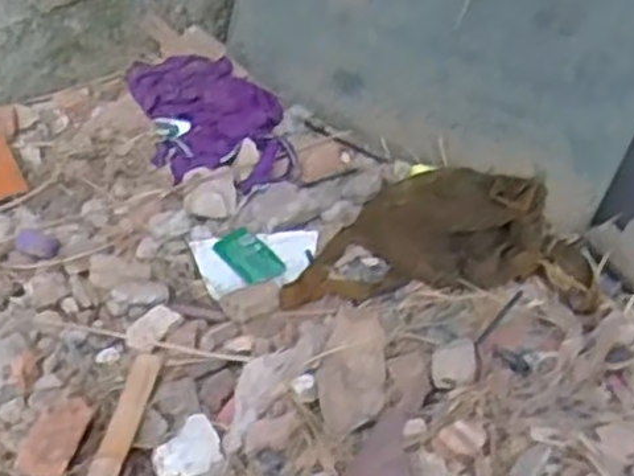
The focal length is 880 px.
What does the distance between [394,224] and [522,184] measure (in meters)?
0.174

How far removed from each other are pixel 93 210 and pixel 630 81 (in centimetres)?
70.7

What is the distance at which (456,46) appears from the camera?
1172 millimetres

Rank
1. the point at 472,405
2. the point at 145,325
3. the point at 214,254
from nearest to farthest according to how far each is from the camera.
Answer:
the point at 472,405 → the point at 145,325 → the point at 214,254

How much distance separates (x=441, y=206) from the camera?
115.7 cm

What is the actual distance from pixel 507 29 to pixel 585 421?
50.0 cm

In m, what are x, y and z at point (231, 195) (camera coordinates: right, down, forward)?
(-0.118, -0.060, 1.217)

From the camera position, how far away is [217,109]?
1333 millimetres

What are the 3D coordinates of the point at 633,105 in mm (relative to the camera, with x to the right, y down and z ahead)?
(374, -157, 1044)

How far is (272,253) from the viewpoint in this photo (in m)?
1.128

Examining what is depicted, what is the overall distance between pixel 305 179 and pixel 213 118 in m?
0.176

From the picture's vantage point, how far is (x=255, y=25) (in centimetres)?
140.2

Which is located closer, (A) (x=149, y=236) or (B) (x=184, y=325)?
(B) (x=184, y=325)

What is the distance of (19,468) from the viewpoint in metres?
0.892

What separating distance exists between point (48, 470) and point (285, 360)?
28.1 centimetres

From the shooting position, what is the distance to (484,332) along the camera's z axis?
3.316 ft

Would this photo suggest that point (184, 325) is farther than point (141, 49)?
No

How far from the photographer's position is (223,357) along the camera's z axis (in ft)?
3.313

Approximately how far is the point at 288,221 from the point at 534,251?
1.037 feet

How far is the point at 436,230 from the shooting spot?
1123 millimetres

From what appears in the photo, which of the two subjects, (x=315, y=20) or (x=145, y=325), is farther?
(x=315, y=20)

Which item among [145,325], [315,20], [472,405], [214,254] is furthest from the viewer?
[315,20]

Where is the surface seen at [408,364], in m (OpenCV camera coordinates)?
(0.103, 0.142, 0.992)
